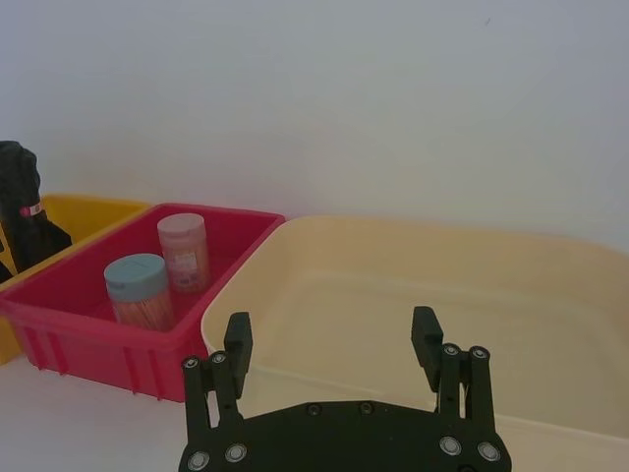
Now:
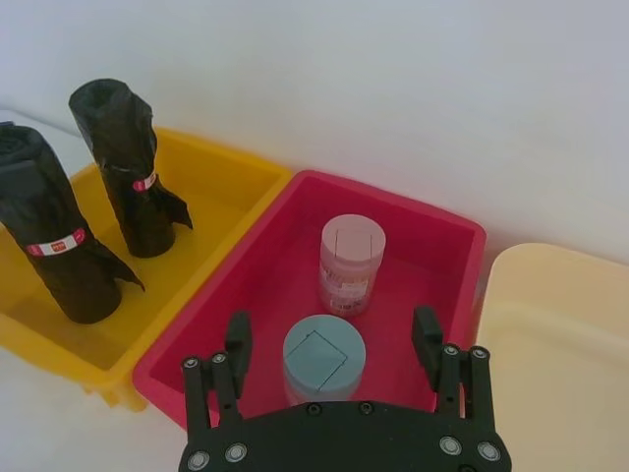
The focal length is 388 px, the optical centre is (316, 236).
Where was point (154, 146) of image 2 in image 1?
[38, 182]
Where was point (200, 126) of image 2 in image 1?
[88, 189]
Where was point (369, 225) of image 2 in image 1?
[193, 216]
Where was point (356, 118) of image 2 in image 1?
[188, 158]
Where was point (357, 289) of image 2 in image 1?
[188, 261]
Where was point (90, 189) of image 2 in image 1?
out of view
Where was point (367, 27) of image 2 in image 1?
[180, 98]
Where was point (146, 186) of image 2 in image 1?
[32, 213]
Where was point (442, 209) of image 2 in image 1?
[259, 212]
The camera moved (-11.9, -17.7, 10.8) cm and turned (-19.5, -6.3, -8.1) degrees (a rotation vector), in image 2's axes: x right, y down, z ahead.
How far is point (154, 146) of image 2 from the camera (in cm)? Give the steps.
Match in image 1: (38, 182)
Lens distortion: small
With the camera's turn undone = (38, 182) rotated by (19.5, 6.3, 8.1) degrees = (88, 5)
Shift in y = 5 - 146 = -141 px
Pixels from centre = 5 - 236 = -231 px
Depth = (focal length · move down - pixels from centre · move ahead) / shift = (388 · (-17.7) - (-231) · 10.8) / (-141) = (-6867.6 - (-2494.8)) / (-141) = -4372.8 / (-141) = 31.0 cm
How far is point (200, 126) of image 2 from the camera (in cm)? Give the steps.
Match in image 1: (88, 189)
Lens distortion: small
With the camera's turn undone = (88, 189) rotated by (19.5, 6.3, 8.1) degrees = (138, 19)
Shift in y = 19 - 126 = -107 px
Pixels from centre = 19 - 236 = -217 px
Depth = (focal length · move down - pixels from centre · move ahead) / shift = (388 · (-17.7) - (-217) · 10.8) / (-107) = (-6867.6 - (-2343.6)) / (-107) = -4524 / (-107) = 42.3 cm
